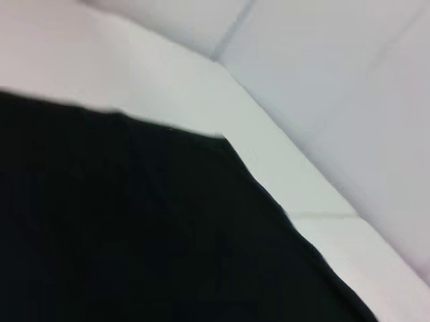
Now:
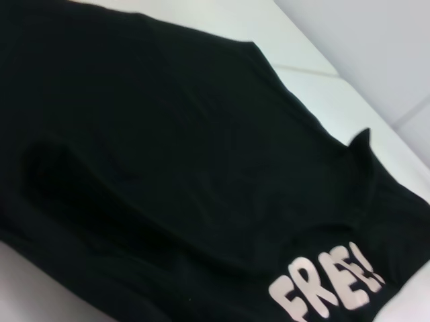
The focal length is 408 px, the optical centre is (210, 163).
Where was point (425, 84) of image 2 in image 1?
out of view
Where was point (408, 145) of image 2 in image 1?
out of view
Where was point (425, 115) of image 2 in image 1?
out of view
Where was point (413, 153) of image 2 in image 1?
out of view
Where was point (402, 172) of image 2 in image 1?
out of view
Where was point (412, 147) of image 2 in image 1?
out of view
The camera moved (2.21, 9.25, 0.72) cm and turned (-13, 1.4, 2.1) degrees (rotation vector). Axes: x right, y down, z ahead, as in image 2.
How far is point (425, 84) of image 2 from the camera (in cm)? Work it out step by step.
In image 1: out of view, so can't triangulate
Depth ≈ 82.6 cm
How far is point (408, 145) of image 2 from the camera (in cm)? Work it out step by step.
In image 1: out of view, so can't triangulate
Depth ≈ 86.0 cm
